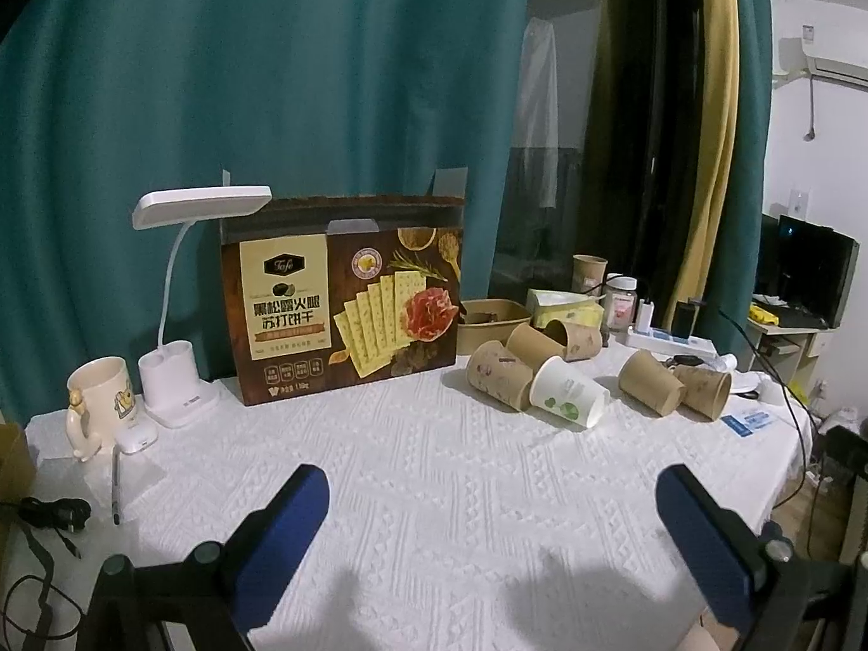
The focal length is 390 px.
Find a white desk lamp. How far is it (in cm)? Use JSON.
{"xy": [176, 395], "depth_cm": 39.1}
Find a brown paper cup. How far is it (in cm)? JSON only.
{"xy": [645, 378], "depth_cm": 51.7}
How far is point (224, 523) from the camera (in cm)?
27.1
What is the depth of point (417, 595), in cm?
25.3
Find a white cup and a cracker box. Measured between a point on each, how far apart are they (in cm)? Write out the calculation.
White cup: pixel (560, 390), depth ≈ 46.9 cm
Cracker box: pixel (342, 292), depth ≈ 46.7 cm
Difference across the image ≈ 30.0 cm
Depth difference = 46.9 − 46.7 = 0.2 cm
Distance = √(difference across the image² + depth difference²) = √(30.0² + 0.2²) = 30.0 cm
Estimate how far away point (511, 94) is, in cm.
53.3
